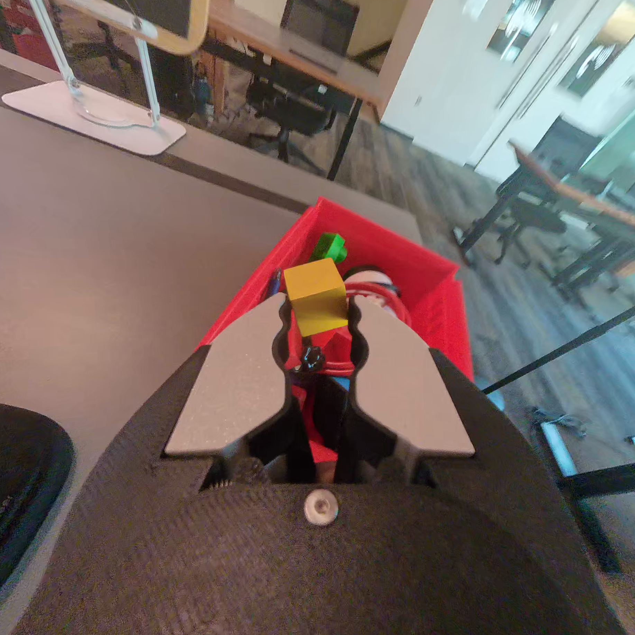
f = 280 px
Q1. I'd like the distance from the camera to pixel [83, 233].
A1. 333 mm

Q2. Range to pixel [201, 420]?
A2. 70 mm

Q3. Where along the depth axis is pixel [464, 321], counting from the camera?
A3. 302 mm

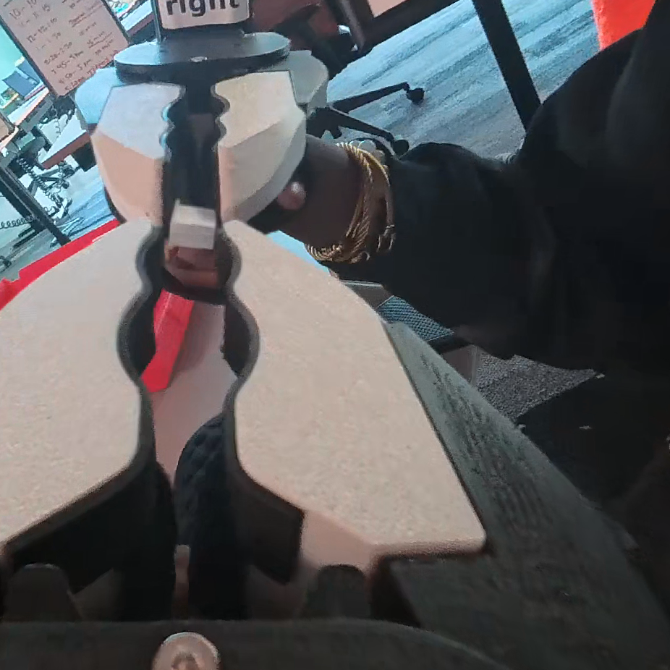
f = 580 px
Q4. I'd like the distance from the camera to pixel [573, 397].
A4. 393 mm

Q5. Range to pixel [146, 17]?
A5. 2403 mm

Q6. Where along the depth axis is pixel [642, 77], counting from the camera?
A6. 297 mm

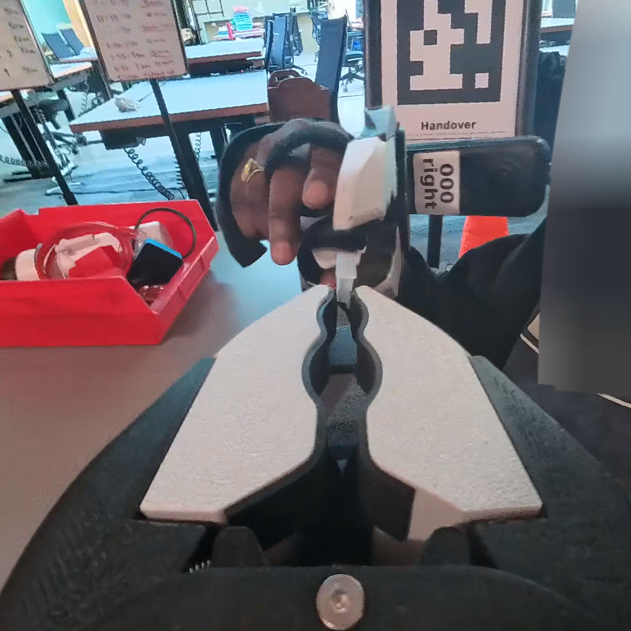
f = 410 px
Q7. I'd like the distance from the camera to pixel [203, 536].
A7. 61 mm

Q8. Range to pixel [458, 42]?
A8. 564 mm

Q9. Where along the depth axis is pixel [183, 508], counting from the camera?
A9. 65 mm

